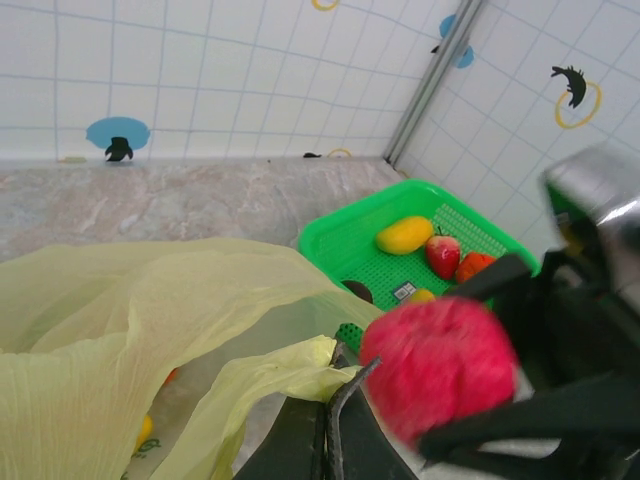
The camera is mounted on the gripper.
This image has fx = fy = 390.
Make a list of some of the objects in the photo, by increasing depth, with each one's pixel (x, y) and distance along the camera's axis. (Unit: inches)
1. green plastic basket: [341, 243]; 21.7 in
2. yellow fruit: [406, 235]; 24.8 in
3. red apple: [443, 252]; 25.4 in

